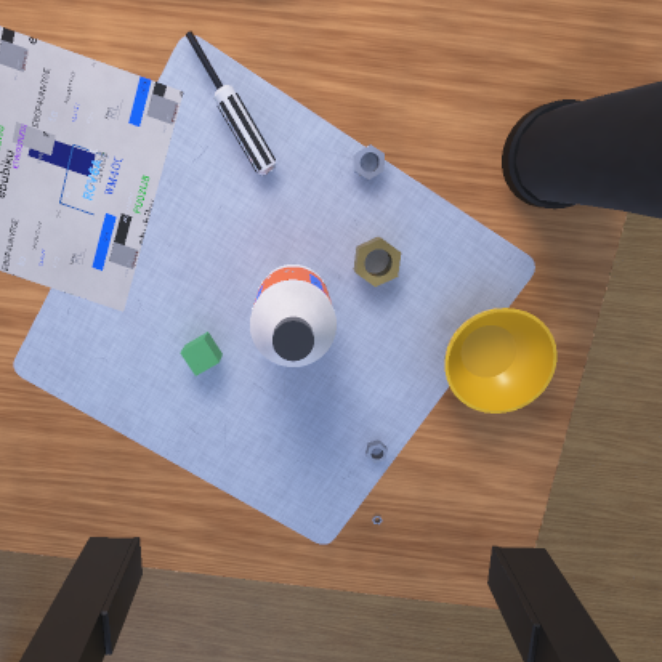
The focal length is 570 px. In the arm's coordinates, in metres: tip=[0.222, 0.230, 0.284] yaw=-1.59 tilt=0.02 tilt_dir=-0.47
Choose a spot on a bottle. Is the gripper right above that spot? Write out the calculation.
Bottle: pixel (292, 316)
Spot straight below the gripper: (300, 331)
Offset right in the image: about -0.005 m
Offset up in the image: about 0.007 m
Image right, in the arm's axes = (cos(yaw), sin(yaw)) = (cos(-1.59), sin(-1.59)) = (-0.019, -1.000)
Image up, in the arm's axes = (-sin(yaw), cos(yaw)) = (1.000, -0.019)
Move = offset right * image right + offset up * image up = -0.005 * (-0.019, -1.000) + 0.007 * (1.000, -0.019) = (0.007, 0.005) m
Goal = tip + move = (0.222, 0.230) + (0.007, 0.005) = (0.229, 0.235) m
Distance to move = sqrt(0.007^2 + 0.005^2) = 0.009 m
Lined up (within 0.02 m)? 0.009 < 0.02, so yes
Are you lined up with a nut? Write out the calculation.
Nut: pixel (391, 262)
Spot straight below the gripper: (300, 331)
Offset right in the image: about 0.084 m
Offset up in the image: about 0.033 m
Image right, in the arm's axes = (cos(yaw), sin(yaw)) = (cos(-1.59), sin(-1.59)) = (-0.019, -1.000)
Image up, in the arm's axes = (-sin(yaw), cos(yaw)) = (1.000, -0.019)
Move = offset right * image right + offset up * image up = 0.084 * (-0.019, -1.000) + 0.033 * (1.000, -0.019) = (0.031, -0.085) m
Goal = tip + move = (0.222, 0.230) + (0.031, -0.085) = (0.253, 0.145) m
Distance to move = sqrt(0.031^2 + (-0.085)^2) = 0.090 m
Lined up (within 0.02 m)? 0.090 >= 0.02, so no
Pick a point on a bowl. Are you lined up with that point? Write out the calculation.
Bowl: pixel (500, 359)
Spot straight below the gripper: (300, 331)
Offset right in the image: about 0.197 m
Offset up in the image: about -0.064 m
Image right, in the arm's axes = (cos(yaw), sin(yaw)) = (cos(-1.59), sin(-1.59)) = (-0.019, -1.000)
Image up, in the arm's axes = (-sin(yaw), cos(yaw)) = (1.000, -0.019)
Move = offset right * image right + offset up * image up = 0.197 * (-0.019, -1.000) + (-0.064) * (1.000, -0.019) = (-0.068, -0.196) m
Goal = tip + move = (0.222, 0.230) + (-0.068, -0.196) = (0.154, 0.034) m
Distance to move = sqrt((-0.068)^2 + (-0.196)^2) = 0.207 m
Lined up (within 0.02 m)? 0.207 >= 0.02, so no
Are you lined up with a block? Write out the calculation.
Block: pixel (201, 353)
Spot straight below the gripper: (300, 331)
Offset right in the image: about -0.091 m
Offset up in the image: about -0.054 m
Image right, in the arm's axes = (cos(yaw), sin(yaw)) = (cos(-1.59), sin(-1.59)) = (-0.019, -1.000)
Image up, in the arm's axes = (-sin(yaw), cos(yaw)) = (1.000, -0.019)
Move = offset right * image right + offset up * image up = -0.091 * (-0.019, -1.000) + (-0.054) * (1.000, -0.019) = (-0.052, 0.092) m
Goal = tip + move = (0.222, 0.230) + (-0.052, 0.092) = (0.170, 0.322) m
Distance to move = sqrt((-0.052)^2 + 0.092^2) = 0.106 m
Lined up (within 0.02 m)? 0.106 >= 0.02, so no
